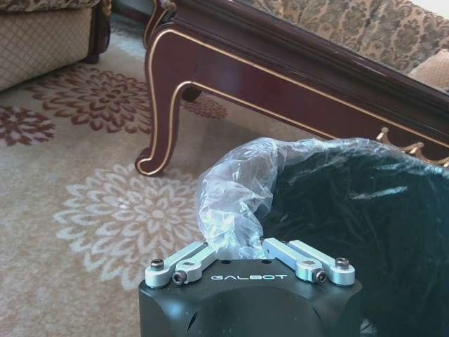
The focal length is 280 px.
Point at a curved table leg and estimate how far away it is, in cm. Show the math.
Position in the image: (165, 120)
Endpoints: (162, 169), (176, 36)
Apparent span = √((176 - 162)² + (169 - 36)²) = 134 px
Physical span ≈ 35.7 cm
Distance from the camera = focal length × physical span / apparent span = 280 × 35.7 / 134 = 74.6 cm
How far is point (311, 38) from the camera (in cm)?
57.3
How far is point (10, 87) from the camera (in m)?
0.917
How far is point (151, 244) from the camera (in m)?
0.631
